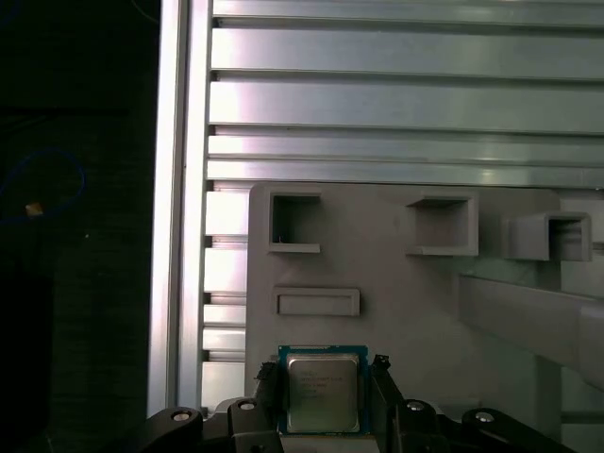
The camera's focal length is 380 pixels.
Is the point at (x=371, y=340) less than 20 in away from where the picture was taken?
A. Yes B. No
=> A.
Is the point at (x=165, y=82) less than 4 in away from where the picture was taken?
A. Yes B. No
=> B.
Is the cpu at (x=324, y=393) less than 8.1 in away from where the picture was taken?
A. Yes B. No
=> A.
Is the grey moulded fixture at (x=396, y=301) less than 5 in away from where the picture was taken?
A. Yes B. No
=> B.
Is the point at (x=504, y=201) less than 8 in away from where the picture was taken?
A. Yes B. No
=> B.
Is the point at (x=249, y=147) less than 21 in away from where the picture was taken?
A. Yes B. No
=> A.
